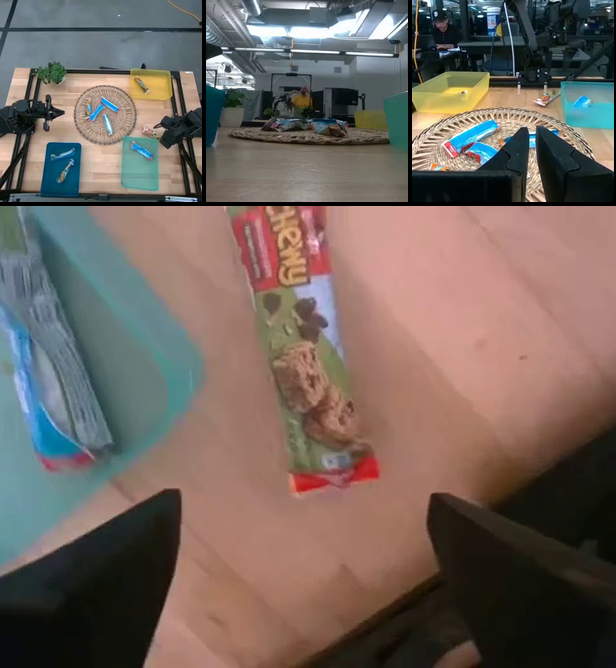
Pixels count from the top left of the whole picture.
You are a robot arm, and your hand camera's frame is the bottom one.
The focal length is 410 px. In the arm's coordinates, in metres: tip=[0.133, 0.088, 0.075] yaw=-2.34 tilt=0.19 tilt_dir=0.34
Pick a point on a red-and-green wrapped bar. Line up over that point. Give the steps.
Red-and-green wrapped bar: pixel (306, 351)
Spot straight below the gripper: (319, 431)
Gap right in the picture ~ -0.007 m
Gap up in the picture ~ 0.035 m
Picture right, in the arm's axes = (cos(yaw), sin(yaw)) = (cos(-2.34), sin(-2.34)) = (-0.696, -0.718)
Picture up, in the arm's axes = (-sin(yaw), cos(yaw)) = (0.718, -0.696)
Move = gap right * picture right + gap up * picture up = -0.007 * (-0.696, -0.718) + 0.035 * (0.718, -0.696) = (0.030, -0.019) m
Goal = tip + move = (0.133, 0.088) + (0.030, -0.019) = (0.163, 0.069) m
Distance to move = sqrt(0.030**2 + (-0.019)**2) = 0.036 m
Lined up before moving (within 0.02 m)? 0.036 >= 0.02, so no
